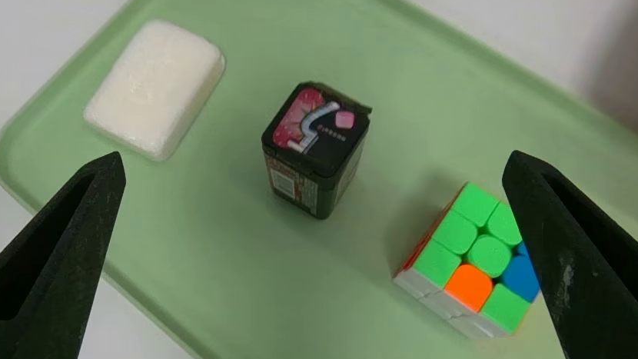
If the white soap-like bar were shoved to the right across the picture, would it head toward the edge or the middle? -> the middle
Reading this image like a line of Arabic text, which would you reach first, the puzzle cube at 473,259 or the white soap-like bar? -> the puzzle cube
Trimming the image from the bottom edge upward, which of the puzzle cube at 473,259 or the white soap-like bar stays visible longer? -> the white soap-like bar
